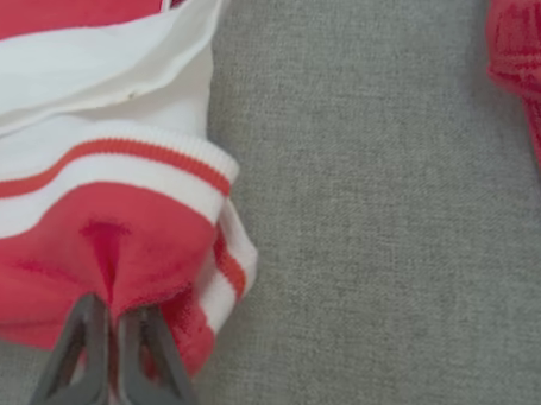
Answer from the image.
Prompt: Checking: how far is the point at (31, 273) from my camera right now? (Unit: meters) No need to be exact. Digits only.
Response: 0.12

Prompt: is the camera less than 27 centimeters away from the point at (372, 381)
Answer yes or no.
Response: Yes.

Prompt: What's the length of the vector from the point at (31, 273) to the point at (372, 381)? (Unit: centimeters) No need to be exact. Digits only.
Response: 8

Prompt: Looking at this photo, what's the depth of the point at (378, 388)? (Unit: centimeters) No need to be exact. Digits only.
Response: 14

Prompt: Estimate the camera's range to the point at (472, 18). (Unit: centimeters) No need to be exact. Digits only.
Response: 21

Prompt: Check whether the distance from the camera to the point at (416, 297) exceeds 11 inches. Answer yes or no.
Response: No.

